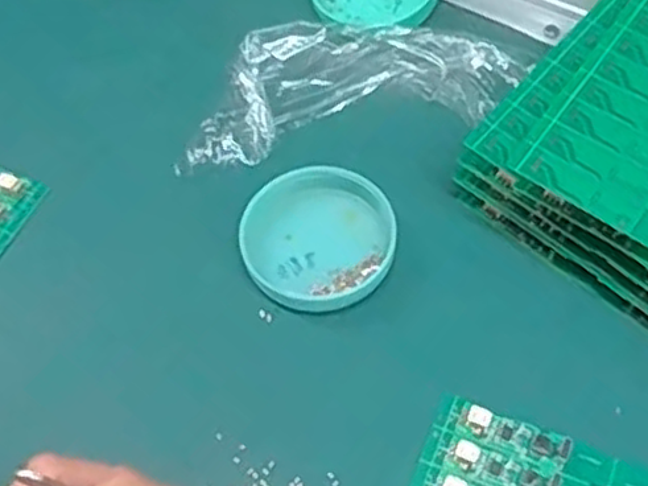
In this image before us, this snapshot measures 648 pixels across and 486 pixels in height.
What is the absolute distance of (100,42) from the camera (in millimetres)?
446

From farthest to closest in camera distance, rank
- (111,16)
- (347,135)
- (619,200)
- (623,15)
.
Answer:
1. (111,16)
2. (347,135)
3. (623,15)
4. (619,200)

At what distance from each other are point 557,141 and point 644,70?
51 mm

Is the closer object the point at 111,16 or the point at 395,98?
the point at 395,98

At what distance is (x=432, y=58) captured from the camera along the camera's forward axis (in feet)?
1.341

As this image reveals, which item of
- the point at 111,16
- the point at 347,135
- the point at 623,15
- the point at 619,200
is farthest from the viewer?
the point at 111,16

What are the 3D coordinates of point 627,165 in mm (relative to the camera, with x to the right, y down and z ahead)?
(115, -29, 318)

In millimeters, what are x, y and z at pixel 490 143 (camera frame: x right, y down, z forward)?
(67, -40, 343)

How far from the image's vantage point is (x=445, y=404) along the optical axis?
333 mm

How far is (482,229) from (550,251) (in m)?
0.031

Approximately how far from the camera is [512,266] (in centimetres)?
36.2

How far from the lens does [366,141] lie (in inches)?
15.78

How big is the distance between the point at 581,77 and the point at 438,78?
0.282 ft

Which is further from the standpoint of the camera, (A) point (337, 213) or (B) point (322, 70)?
(B) point (322, 70)

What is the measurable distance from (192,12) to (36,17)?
0.261 feet

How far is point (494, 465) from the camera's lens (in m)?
0.318

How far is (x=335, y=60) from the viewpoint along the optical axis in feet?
1.366

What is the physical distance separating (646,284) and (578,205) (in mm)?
44

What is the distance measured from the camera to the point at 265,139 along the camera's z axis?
40.2 cm

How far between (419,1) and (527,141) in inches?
5.33

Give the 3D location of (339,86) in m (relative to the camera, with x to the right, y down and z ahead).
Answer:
(0.008, -0.076, 0.414)

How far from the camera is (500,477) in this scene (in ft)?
1.036

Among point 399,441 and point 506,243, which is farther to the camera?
point 506,243
